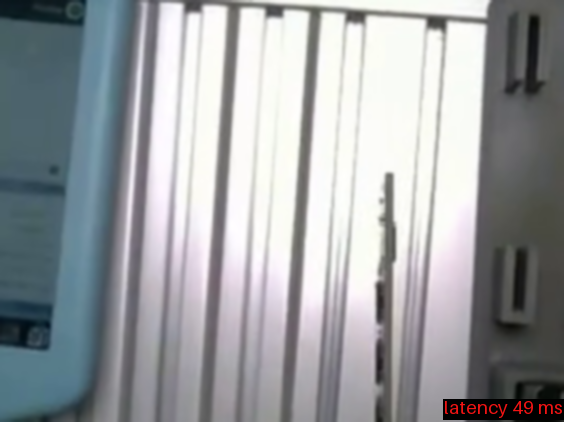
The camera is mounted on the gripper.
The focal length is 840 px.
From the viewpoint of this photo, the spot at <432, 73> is 417 mm away.
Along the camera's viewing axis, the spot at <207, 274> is 414 mm out.
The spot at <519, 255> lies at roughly 389 mm from the camera.
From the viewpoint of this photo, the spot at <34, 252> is 384 mm away.
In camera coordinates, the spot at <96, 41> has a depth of 389 mm.
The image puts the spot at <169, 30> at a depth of 423 mm.
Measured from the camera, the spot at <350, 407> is 404 mm away.
